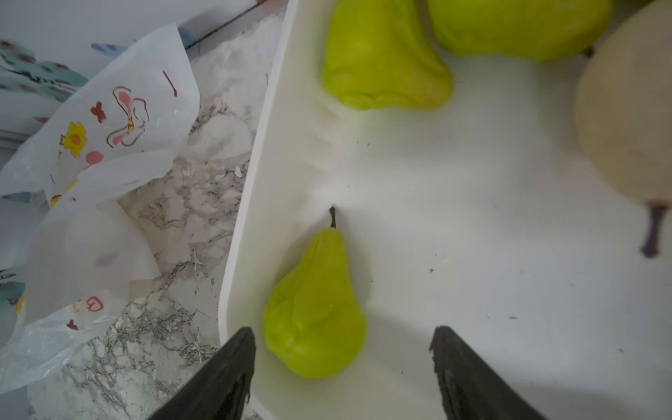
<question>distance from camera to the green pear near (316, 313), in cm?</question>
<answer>14.7 centimetres</answer>
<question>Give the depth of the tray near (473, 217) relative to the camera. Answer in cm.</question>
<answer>15.7 centimetres</answer>
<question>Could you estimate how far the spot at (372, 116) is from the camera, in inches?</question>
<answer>7.5 inches</answer>
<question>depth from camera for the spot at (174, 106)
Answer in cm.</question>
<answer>24.1 centimetres</answer>
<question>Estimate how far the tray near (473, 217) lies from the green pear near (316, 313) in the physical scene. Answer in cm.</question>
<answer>11.8 centimetres</answer>
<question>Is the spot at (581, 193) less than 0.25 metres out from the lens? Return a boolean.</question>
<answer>true</answer>
